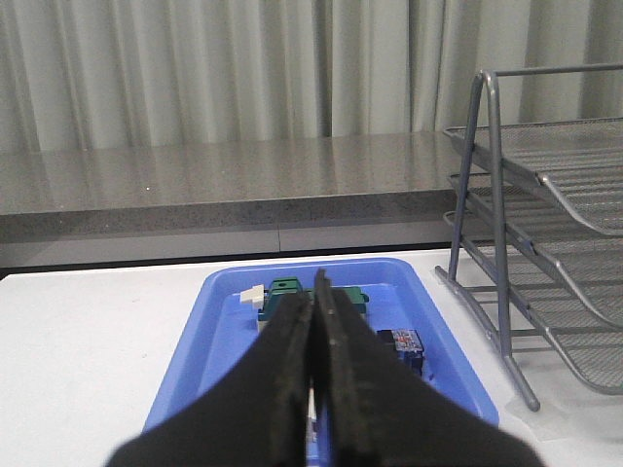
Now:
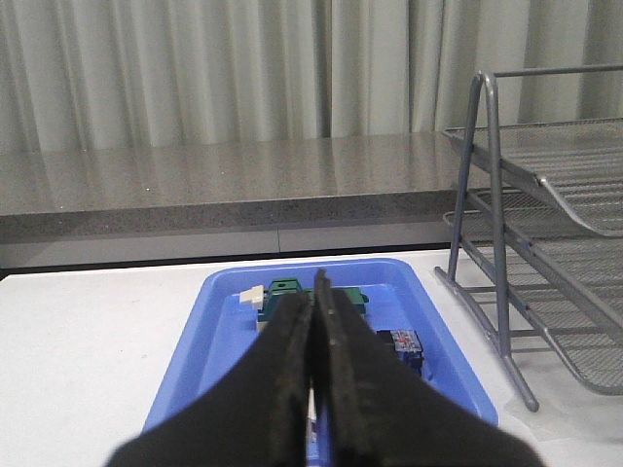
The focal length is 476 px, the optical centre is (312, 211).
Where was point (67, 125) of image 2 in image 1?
[67, 124]
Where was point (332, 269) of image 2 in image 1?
[332, 269]
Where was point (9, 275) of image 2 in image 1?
[9, 275]
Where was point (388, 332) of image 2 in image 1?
[389, 331]
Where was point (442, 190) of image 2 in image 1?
[443, 189]
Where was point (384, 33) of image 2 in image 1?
[384, 33]
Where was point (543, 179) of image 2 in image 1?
[545, 178]
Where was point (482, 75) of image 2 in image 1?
[483, 74]
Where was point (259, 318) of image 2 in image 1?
[259, 318]
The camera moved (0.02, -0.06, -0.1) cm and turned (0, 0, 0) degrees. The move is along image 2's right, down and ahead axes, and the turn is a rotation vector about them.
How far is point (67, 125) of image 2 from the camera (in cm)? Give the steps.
In image 1: (67, 124)
Lens distortion: small
With the camera's turn undone = (67, 124) rotated by (0, 0, 0) degrees = (67, 124)
Parallax in y = 124 - 125 = -1 px, too small to triangulate
Estimated depth ≈ 128.4 cm
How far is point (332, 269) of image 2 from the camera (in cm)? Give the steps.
In image 1: (332, 269)
Lens distortion: small
With the camera's turn undone = (332, 269) rotated by (0, 0, 0) degrees = (332, 269)
Parallax in x = 332 - 332 = 0 px, too small to triangulate
Estimated depth ≈ 62.7 cm
